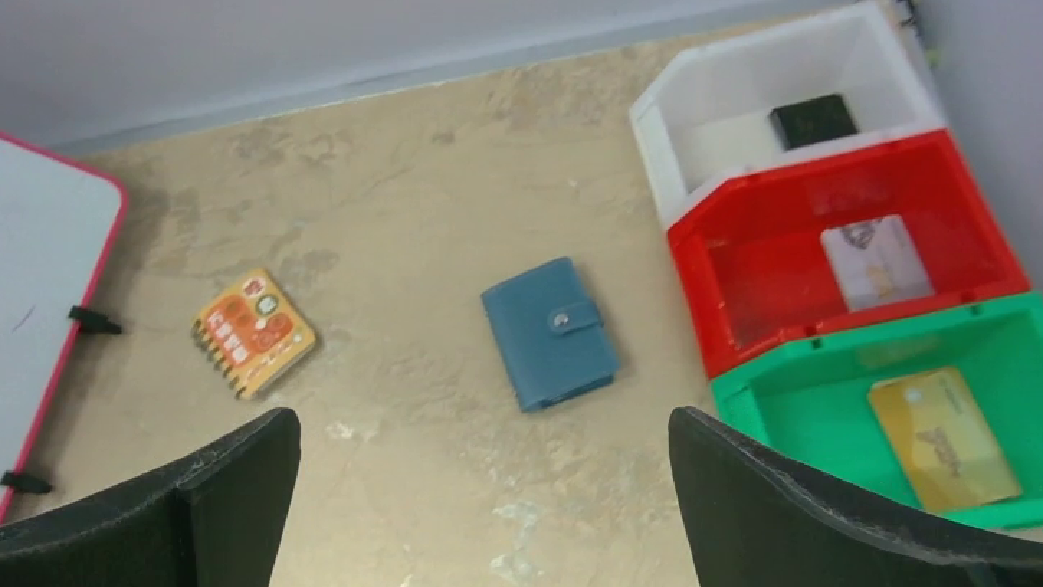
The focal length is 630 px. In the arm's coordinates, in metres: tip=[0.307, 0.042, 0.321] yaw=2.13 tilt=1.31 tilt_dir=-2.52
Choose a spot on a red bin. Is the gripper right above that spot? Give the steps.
Red bin: pixel (763, 291)
Going straight down, the gripper lands at: (592, 554)
Offset right in the picture ≈ 0.138 m
Offset up in the picture ≈ 0.185 m
Picture right, in the arm's axes = (cos(yaw), sin(yaw)) = (cos(2.13), sin(2.13)) = (-0.531, 0.848)
Picture up, in the arm's axes = (-sin(yaw), cos(yaw)) = (-0.848, -0.531)
Move = offset right × picture right + offset up × picture up = 0.138 × (-0.531, 0.848) + 0.185 × (-0.848, -0.531) = (-0.230, 0.019) m
Target = tip + move = (0.307, 0.042) + (-0.230, 0.019) = (0.077, 0.061) m
Length of the move = √((-0.230)² + 0.019²) = 0.231 m
Lined up (within 0.02 m)? 0.231 ≥ 0.02, so no
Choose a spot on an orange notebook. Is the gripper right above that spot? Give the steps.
Orange notebook: pixel (255, 337)
Going straight down, the gripper lands at: (592, 554)
Offset right in the picture ≈ -0.275 m
Offset up in the picture ≈ 0.182 m
Picture right, in the arm's axes = (cos(yaw), sin(yaw)) = (cos(2.13), sin(2.13)) = (-0.531, 0.848)
Picture up, in the arm's axes = (-sin(yaw), cos(yaw)) = (-0.848, -0.531)
Move = offset right × picture right + offset up × picture up = -0.275 × (-0.531, 0.848) + 0.182 × (-0.848, -0.531) = (-0.008, -0.330) m
Target = tip + move = (0.307, 0.042) + (-0.008, -0.330) = (0.299, -0.288) m
Length of the move = √((-0.008)² + (-0.330)²) = 0.330 m
Lined up (within 0.02 m)? 0.330 ≥ 0.02, so no
